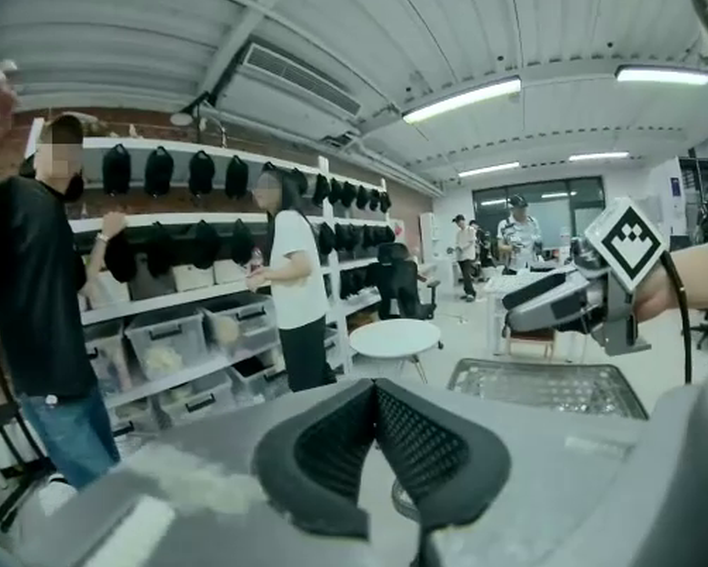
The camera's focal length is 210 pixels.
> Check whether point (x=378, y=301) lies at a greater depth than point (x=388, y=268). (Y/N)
Y
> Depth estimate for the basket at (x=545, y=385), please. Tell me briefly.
Estimated at 0.50 m.
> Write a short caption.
People stand around a busy workshop lined with storage shelves.
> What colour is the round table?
White
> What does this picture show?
A wide-angle view from a gripper shows a bright workspace with several people, shelves holding black items and plastic bins, and a small round table.
